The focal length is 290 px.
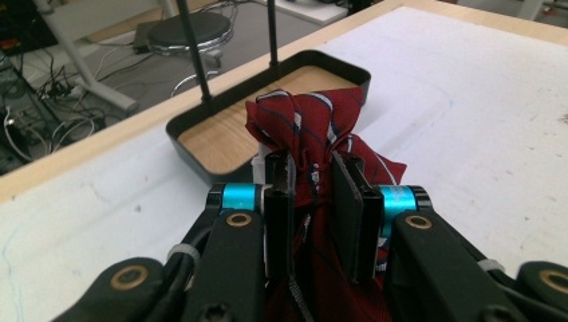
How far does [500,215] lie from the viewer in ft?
0.701

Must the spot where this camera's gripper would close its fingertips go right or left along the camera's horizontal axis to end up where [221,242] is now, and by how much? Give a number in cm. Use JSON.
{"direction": "left", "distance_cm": 2.3}

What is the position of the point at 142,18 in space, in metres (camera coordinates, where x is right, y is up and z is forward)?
(-1.072, 1.082, 2.186)

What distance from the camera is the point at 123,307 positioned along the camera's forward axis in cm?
4.9

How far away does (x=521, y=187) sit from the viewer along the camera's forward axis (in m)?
0.229

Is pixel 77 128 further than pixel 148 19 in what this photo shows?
No

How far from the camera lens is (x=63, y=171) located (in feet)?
0.924

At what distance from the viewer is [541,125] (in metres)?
0.276

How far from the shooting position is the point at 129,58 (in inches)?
74.46

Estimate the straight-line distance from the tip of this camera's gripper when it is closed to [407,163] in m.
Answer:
0.173

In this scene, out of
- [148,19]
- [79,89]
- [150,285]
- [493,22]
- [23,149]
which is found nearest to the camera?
[150,285]

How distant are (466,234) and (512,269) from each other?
0.031 meters

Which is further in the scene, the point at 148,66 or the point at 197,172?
the point at 148,66

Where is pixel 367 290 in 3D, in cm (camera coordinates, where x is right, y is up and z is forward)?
(2.3, -3.5, 7.9)

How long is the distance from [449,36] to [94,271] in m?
0.495

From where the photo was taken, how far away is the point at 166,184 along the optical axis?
25.8cm

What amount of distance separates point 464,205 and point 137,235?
0.827 ft

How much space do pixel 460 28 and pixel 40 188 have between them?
1.826 ft

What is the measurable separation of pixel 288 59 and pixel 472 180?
22.4 centimetres

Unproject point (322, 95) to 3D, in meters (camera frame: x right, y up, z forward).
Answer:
(0.015, 0.026, 0.117)

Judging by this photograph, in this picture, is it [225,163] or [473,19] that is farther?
[473,19]

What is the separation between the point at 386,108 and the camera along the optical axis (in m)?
0.310

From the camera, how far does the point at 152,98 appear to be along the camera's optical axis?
154.1cm

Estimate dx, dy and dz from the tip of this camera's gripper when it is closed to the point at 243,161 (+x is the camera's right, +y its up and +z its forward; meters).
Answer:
(-0.046, 0.007, 0.143)

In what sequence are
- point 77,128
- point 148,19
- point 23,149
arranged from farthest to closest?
point 148,19 > point 77,128 > point 23,149

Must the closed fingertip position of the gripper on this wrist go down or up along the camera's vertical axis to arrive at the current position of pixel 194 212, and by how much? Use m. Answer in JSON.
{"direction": "down", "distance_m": 0.034}

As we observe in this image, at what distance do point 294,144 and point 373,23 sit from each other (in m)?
0.440
